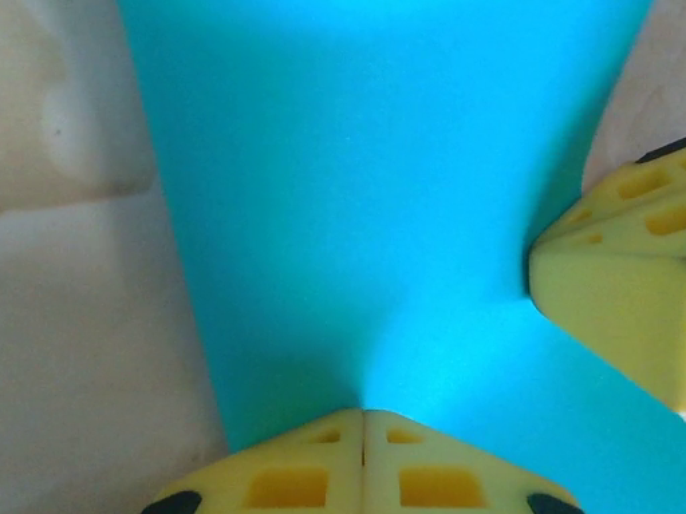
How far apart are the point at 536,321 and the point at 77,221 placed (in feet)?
0.324

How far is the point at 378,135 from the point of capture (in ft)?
0.281

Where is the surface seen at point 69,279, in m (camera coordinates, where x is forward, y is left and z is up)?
(0.064, 0.033, -0.003)

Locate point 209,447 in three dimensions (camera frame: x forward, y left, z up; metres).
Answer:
(0.079, 0.020, -0.028)

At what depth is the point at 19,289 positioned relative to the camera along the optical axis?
0.061 m

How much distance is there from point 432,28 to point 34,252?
0.069 meters

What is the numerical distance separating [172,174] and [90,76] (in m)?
0.014

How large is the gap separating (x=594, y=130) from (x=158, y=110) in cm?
10.0

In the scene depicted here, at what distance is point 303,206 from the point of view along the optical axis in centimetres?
8.0

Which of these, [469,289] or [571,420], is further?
[571,420]

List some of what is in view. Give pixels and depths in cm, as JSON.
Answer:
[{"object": "paper", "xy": [379, 121], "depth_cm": 8.5}]

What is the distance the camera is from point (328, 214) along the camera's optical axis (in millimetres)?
83

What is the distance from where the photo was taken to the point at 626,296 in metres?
0.094

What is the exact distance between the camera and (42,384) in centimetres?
6.5

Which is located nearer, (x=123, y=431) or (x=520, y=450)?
(x=123, y=431)

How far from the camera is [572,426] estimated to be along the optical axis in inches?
5.44

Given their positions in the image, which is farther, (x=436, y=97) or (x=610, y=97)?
(x=610, y=97)

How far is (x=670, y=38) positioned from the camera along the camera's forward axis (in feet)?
0.438
